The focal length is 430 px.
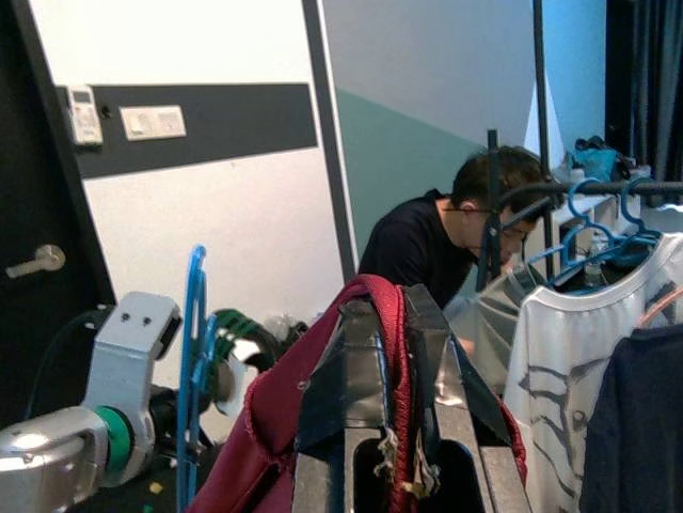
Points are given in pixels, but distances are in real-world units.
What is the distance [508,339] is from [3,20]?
1217 millimetres

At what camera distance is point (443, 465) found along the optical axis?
67 millimetres

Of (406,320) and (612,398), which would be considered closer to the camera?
(406,320)

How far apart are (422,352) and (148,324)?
29.4 cm

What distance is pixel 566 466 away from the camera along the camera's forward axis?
0.54 m

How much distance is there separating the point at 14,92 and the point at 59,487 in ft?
3.40

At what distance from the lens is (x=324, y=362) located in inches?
2.97

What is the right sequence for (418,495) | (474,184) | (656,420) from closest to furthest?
(418,495), (656,420), (474,184)

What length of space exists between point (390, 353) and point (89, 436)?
30.2 centimetres

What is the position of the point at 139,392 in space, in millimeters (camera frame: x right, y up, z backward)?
(-152, -106, -318)

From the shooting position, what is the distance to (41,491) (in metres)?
0.27

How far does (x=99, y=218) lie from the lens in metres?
1.14

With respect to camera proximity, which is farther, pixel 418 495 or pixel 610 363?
pixel 610 363

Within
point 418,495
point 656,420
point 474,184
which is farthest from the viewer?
point 474,184

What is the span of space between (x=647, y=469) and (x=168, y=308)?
0.54m

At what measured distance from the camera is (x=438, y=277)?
0.98 m

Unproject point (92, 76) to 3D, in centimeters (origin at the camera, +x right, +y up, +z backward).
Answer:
(-64.9, 44.8, -111.0)

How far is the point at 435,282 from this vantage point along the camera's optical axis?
97.8 centimetres

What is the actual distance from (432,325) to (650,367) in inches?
20.10

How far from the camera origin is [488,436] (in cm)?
6.7

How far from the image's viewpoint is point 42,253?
103.1cm

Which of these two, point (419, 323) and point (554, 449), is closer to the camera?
point (419, 323)

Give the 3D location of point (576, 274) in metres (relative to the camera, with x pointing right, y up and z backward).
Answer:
(0.305, -0.032, -0.563)
